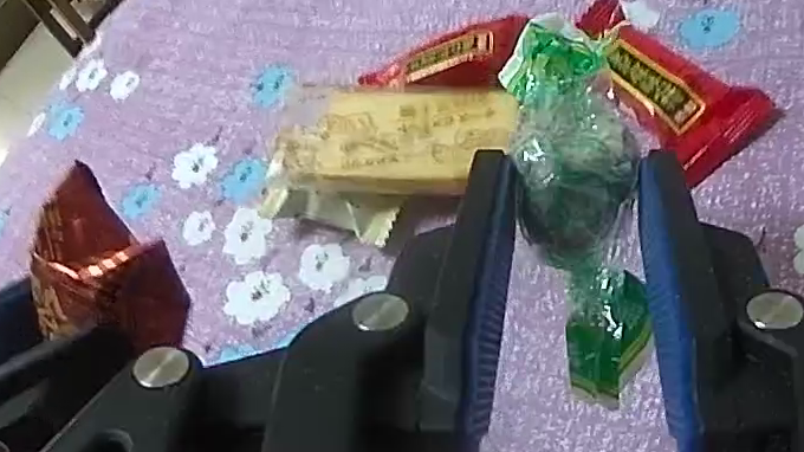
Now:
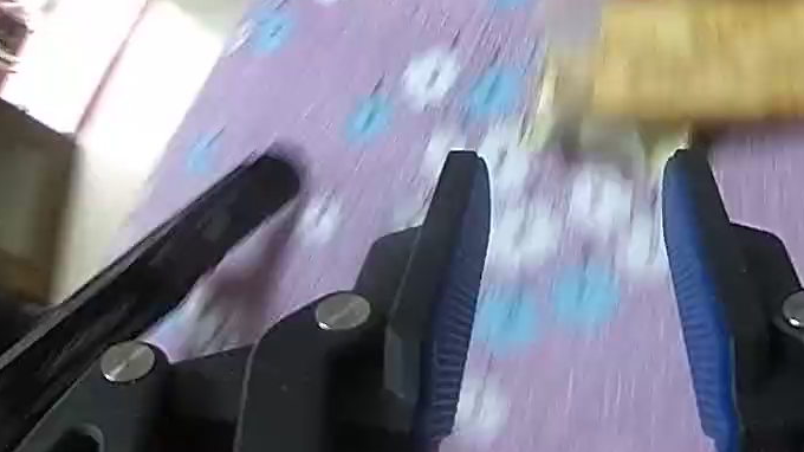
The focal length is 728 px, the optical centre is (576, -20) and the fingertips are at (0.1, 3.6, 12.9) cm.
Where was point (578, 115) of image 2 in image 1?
[306, 191]
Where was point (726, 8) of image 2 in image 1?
[432, 104]
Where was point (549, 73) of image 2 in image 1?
[279, 155]
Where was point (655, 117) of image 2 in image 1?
[369, 192]
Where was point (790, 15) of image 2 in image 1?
[486, 110]
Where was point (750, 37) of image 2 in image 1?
[450, 127]
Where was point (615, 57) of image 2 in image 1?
[334, 142]
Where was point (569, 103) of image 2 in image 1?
[296, 181]
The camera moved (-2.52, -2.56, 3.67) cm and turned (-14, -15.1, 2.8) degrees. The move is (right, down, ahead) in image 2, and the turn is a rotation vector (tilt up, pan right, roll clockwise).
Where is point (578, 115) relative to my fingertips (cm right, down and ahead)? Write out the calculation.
Match in image 1: (306, 191)
Lens distortion: too large to triangulate
Depth ~ 19.9 cm
Right of the camera = (x - centre x) * depth / focal length = (578 - 576) * 19.9 / 728 = 0.1 cm
Down from the camera = (y - centre y) * depth / focal length = (115 - (-20)) * 19.9 / 728 = 3.7 cm
From the fingertips = (right, down, depth) - fingertips = (0.1, 3.7, 19.9) - (0.1, 3.6, 12.9) = (0.0, 0.1, 7.0) cm
Would closing now pinch that exact spot? no
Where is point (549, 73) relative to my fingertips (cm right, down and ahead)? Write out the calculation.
Match in image 1: (279, 155)
Lens distortion: too large to triangulate
Depth ~ 20.3 cm
Right of the camera = (x - centre x) * depth / focal length = (549 - 576) * 20.3 / 728 = -0.8 cm
Down from the camera = (y - centre y) * depth / focal length = (73 - (-20)) * 20.3 / 728 = 2.6 cm
From the fingertips = (right, down, depth) - fingertips = (-0.8, 2.6, 20.3) - (0.1, 3.6, 12.9) = (-0.9, -1.0, 7.4) cm
Would closing now pinch that exact spot? no
